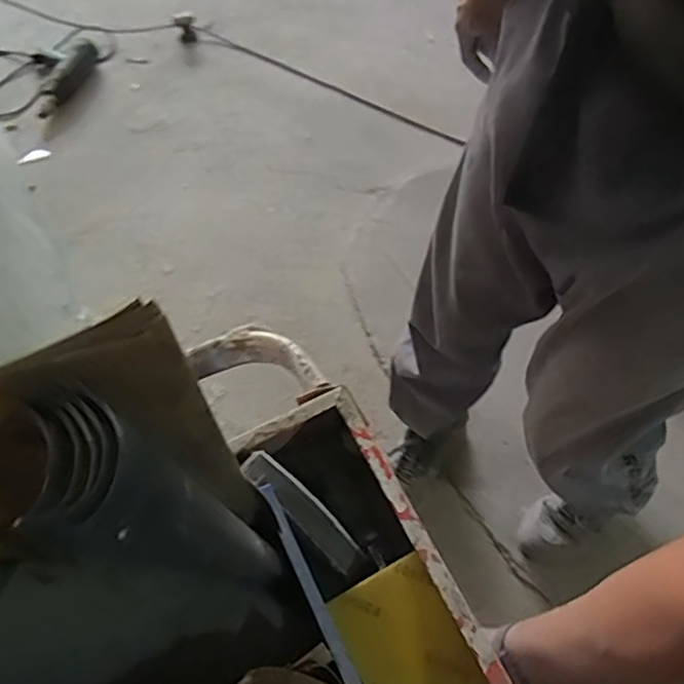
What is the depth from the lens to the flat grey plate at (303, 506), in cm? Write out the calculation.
Edge pixels: (250, 455), (357, 566)
Physical size parallel to the image plane ~ 9.6 cm
Size in pixels = sqrt((357 - 250)**2 + (566 - 455)**2) = 154 px
Focal length ~ 610 px
Depth = focal length * physical size / size in pixels = 610 * 9.6 / 154 = 38.0 cm
